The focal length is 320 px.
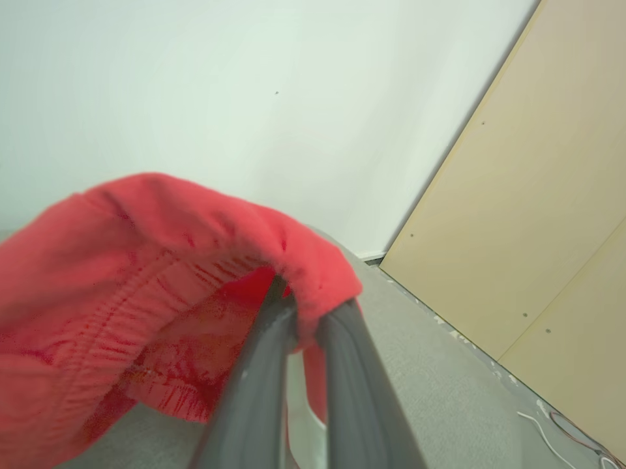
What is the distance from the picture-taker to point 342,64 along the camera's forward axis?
65.0 centimetres

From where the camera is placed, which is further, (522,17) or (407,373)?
(522,17)

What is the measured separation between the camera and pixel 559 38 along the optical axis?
0.853 metres

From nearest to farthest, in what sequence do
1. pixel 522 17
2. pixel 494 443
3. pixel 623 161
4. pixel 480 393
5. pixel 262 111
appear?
pixel 494 443 < pixel 480 393 < pixel 262 111 < pixel 623 161 < pixel 522 17

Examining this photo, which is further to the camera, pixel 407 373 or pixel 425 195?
pixel 425 195

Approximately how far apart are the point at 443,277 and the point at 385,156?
504mm

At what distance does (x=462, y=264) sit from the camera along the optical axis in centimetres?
107.8

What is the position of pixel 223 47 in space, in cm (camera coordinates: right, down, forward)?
(-13.7, -28.8, 48.7)

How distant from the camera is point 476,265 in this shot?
1043 millimetres

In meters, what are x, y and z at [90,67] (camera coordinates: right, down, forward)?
(-0.283, -0.214, 0.391)

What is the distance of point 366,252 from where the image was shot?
119.1 cm

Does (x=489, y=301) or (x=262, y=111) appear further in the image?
(x=489, y=301)

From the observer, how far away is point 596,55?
0.792m

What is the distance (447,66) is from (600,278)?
696 mm

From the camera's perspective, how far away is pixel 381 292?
0.520 meters

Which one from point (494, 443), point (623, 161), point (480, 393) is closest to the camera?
point (494, 443)

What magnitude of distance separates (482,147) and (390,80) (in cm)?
43.2

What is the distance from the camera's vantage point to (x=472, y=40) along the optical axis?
0.890m

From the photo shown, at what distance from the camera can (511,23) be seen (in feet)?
3.176

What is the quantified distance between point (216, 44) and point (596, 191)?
950 millimetres

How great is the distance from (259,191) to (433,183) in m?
0.699

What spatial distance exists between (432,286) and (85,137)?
1110mm

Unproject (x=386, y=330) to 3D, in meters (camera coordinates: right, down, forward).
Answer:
(0.099, 0.130, 0.423)
